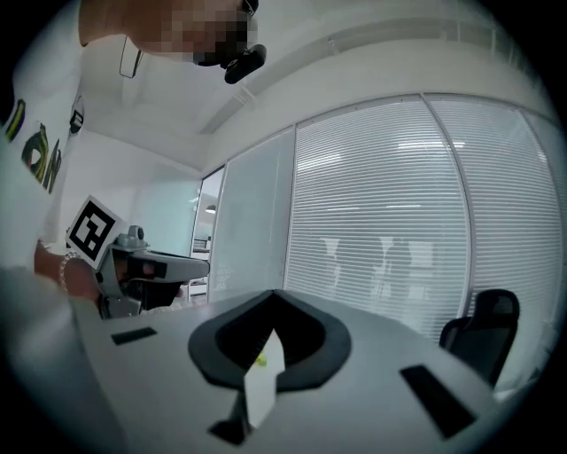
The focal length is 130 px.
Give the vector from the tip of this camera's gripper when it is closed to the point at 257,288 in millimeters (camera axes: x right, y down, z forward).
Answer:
(-185, 468, 917)

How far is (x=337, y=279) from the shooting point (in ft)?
2.295

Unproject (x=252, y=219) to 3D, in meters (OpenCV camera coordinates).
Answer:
(-0.261, -0.048, 1.193)

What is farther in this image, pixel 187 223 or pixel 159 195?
pixel 187 223

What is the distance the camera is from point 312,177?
2.978 feet

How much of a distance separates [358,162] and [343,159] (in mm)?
106

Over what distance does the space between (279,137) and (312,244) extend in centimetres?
105.1

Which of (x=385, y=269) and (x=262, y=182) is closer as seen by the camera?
(x=385, y=269)

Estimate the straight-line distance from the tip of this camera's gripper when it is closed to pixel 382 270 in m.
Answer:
0.720

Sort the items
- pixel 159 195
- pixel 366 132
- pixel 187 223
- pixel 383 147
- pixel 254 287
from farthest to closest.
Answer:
pixel 187 223, pixel 159 195, pixel 254 287, pixel 366 132, pixel 383 147

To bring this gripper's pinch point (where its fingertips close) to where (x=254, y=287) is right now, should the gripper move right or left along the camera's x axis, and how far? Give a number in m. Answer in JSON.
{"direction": "left", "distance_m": 0.211}

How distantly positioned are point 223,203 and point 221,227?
0.293 m

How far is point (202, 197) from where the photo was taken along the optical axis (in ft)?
7.780

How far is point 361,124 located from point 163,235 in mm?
2781

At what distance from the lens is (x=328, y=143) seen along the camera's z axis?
34.14 inches

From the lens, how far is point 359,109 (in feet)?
2.429

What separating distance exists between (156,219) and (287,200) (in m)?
2.100

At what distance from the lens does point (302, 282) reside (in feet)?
2.701

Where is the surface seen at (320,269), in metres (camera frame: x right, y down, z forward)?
(0.238, 0.269, 0.772)

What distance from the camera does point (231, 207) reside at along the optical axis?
55.91 inches

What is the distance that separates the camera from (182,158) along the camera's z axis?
6.330 ft

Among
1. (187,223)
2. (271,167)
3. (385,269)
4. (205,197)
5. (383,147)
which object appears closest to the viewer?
(385,269)

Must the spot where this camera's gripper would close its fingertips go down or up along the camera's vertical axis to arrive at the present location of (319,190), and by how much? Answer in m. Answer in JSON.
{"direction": "up", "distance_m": 0.284}

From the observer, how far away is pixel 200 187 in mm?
2206

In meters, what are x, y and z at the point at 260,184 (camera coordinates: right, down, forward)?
(-0.195, -0.371, 1.210)

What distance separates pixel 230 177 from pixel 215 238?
30.31 inches

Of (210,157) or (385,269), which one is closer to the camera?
(385,269)
